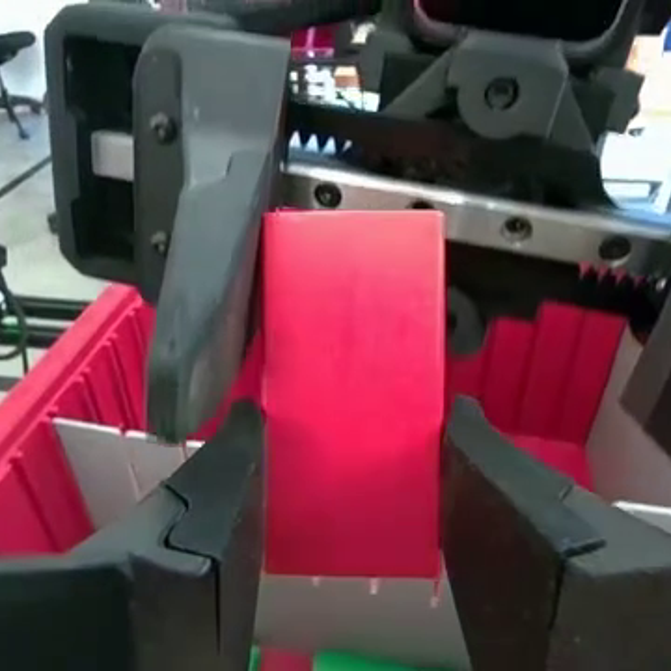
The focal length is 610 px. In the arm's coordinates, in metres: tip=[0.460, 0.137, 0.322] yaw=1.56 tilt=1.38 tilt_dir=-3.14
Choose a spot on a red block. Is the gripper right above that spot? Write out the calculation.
Red block: pixel (353, 410)
Going straight down, the gripper lands at: (361, 438)
Error right in the picture ≈ -0.002 m
Error up in the picture ≈ 0.000 m
Picture right, in the arm's axes = (cos(yaw), sin(yaw)) = (cos(1.56), sin(1.56)) = (0.011, 1.000)
Picture up, in the arm's axes = (-sin(yaw), cos(yaw)) = (-1.000, 0.011)
Move = error right × picture right + error up × picture up = -0.002 × (0.011, 1.000) + 0.000 × (-1.000, 0.011) = (0.000, -0.002) m
Goal = tip + move = (0.460, 0.137) + (0.000, -0.002) = (0.460, 0.135) m
Length of the move = √(0.000² + (-0.002)²) = 0.002 m
Lined up (within 0.02 m)? 0.002 < 0.02, so yes
